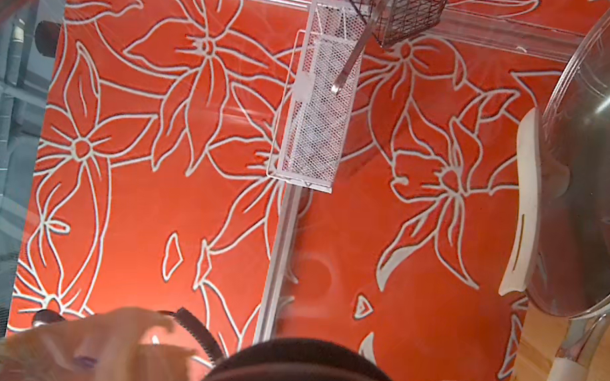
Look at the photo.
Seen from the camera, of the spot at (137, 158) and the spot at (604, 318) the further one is the spot at (137, 158).
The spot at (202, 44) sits 873 millimeters from the camera.
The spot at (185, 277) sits 839 millimeters from the camera.
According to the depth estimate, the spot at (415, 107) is 816 millimeters from the camera.
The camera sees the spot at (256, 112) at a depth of 852 millimeters.
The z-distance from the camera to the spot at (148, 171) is 862 millimeters.
